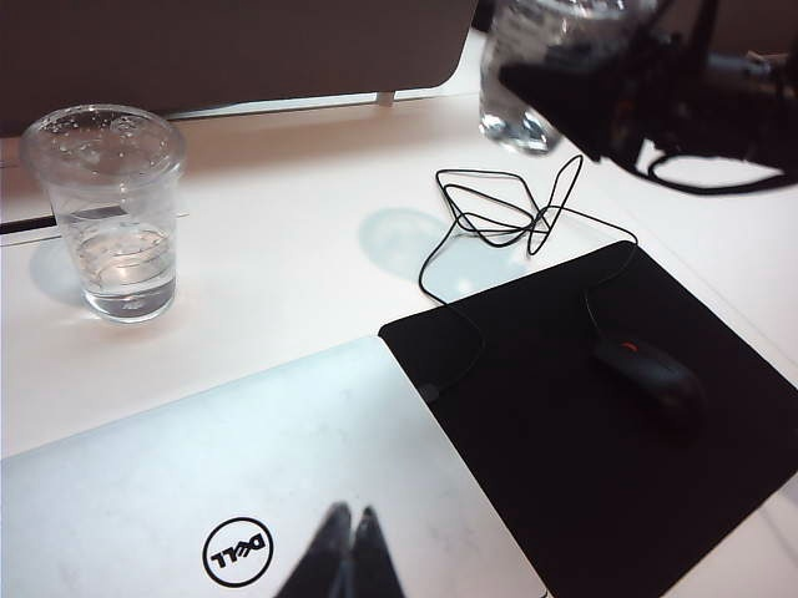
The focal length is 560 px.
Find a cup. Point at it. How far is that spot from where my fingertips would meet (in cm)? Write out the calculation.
Where the fingertips would meet: at (354, 527), depth ≈ 9.5 cm
Cup: at (106, 162), depth ≈ 35.7 cm
Ahead = object depth − fingertip depth = 35.7 − 9.5 = 26.2 cm
Right of the fingertips ≈ -18.1 cm
Down from the fingertips ≈ -12.5 cm
Straight-line distance = √(ahead² + right² + down²) = √(26.2² + (-18.1)² + (-12.5)²) = 34.2 cm
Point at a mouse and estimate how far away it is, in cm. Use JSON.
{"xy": [671, 389], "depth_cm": 49.2}
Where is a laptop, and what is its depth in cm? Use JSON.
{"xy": [197, 497], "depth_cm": 35.6}
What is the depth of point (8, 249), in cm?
47.1
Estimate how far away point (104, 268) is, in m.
0.400
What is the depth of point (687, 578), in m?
0.410
